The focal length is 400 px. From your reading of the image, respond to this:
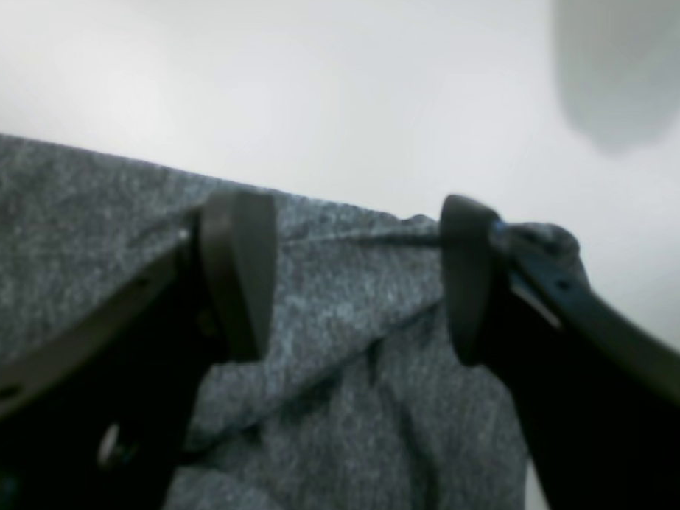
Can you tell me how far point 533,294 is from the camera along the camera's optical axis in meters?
0.074

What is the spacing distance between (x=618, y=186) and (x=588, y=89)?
5.4 cm

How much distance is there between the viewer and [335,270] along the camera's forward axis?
15.7cm

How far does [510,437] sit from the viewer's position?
15.7 centimetres

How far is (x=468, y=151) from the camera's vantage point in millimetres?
193

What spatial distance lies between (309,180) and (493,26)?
0.130 meters

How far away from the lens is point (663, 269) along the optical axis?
19.0 centimetres

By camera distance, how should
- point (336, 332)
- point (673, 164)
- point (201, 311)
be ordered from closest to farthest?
point (201, 311) < point (336, 332) < point (673, 164)

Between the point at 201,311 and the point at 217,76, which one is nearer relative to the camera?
the point at 201,311

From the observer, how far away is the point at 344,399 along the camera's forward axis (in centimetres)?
15.8

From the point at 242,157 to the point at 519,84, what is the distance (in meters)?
0.144

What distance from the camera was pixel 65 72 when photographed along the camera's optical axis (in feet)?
0.608

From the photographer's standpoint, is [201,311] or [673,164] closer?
[201,311]

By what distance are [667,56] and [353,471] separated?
0.268 metres

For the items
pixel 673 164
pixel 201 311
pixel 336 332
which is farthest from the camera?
pixel 673 164

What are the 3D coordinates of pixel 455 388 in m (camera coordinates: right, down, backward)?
(0.047, 0.054, -0.162)

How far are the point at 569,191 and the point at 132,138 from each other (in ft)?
0.673

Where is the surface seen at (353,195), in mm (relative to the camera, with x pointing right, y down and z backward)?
(7, -27, -184)

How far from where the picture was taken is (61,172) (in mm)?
173

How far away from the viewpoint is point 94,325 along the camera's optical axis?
6.8 centimetres

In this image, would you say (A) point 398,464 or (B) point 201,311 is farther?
(A) point 398,464

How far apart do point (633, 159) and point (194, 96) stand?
219mm

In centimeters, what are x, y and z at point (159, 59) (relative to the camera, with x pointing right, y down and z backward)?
(-8.3, -9.0, -19.0)
